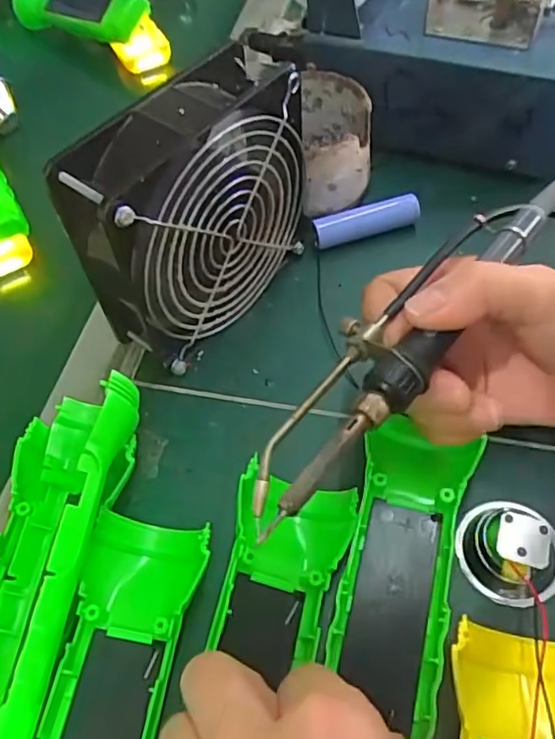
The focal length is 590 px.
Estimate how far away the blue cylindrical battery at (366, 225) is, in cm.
35.8
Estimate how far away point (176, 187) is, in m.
0.27
